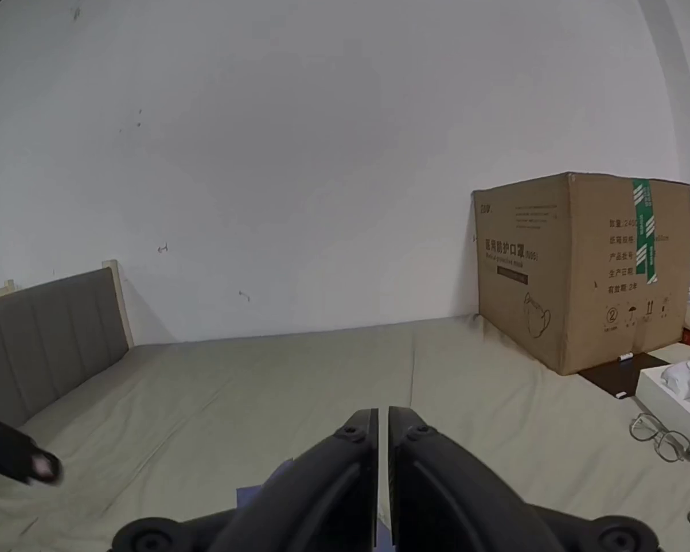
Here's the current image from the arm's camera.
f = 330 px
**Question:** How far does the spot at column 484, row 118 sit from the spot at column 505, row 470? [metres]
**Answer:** 1.223 m

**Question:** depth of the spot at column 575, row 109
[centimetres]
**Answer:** 109.9 cm

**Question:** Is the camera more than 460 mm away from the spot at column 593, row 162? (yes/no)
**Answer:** yes

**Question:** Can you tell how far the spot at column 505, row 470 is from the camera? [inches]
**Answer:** 16.3 in

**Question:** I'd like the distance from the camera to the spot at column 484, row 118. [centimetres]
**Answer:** 112.6 cm

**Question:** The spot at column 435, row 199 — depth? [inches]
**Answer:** 46.8 in

